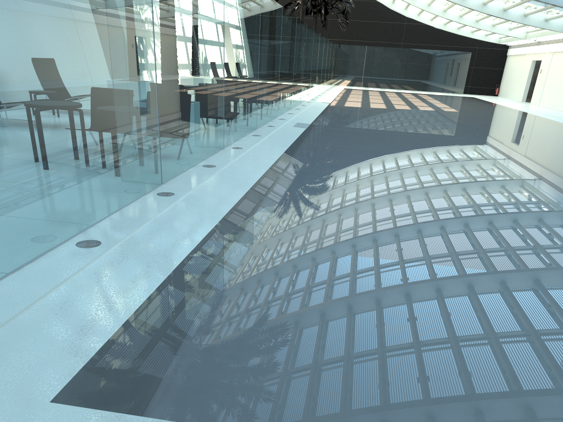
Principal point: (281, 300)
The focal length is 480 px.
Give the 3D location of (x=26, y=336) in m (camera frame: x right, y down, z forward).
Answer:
(-1.42, 0.20, 2.66)

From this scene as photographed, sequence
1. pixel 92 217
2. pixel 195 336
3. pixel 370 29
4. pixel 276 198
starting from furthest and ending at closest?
pixel 370 29, pixel 276 198, pixel 92 217, pixel 195 336

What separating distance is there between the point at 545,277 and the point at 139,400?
11.0ft

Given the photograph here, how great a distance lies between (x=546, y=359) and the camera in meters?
2.79

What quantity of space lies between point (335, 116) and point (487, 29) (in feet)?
61.1

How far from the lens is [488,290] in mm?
3627

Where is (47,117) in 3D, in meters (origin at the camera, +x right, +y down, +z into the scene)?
(-1.71, -1.33, 3.50)

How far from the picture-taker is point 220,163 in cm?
715

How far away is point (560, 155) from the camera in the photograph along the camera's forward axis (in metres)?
10.2

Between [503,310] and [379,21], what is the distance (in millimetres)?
36357

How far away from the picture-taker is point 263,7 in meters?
9.97

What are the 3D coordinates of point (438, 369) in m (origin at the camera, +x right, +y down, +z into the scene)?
(0.86, 0.38, 2.64)

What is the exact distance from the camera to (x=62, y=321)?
9.31 ft

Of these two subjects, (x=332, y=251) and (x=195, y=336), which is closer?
(x=195, y=336)

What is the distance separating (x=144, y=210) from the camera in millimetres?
4823

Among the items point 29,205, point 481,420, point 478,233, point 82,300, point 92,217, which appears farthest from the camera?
point 478,233

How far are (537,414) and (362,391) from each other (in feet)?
2.79

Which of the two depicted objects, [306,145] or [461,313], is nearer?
[461,313]

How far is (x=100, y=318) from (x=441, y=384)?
6.57 feet

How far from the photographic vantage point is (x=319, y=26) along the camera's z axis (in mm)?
34224

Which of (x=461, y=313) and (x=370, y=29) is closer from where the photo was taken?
(x=461, y=313)

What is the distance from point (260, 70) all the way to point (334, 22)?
28.0 m

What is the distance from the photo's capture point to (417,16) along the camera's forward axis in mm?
32592
